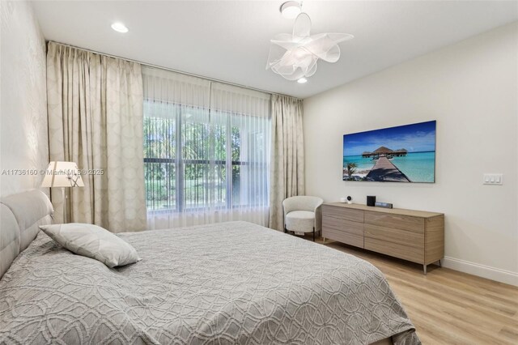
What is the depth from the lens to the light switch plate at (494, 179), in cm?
269.6
